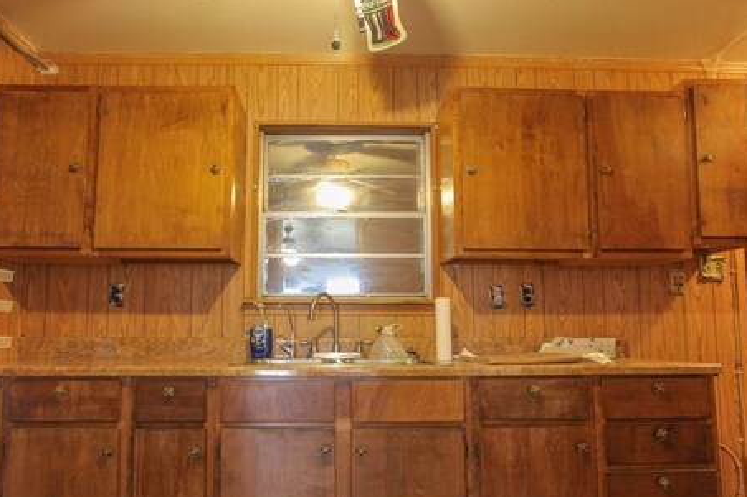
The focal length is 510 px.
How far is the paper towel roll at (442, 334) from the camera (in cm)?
228.5
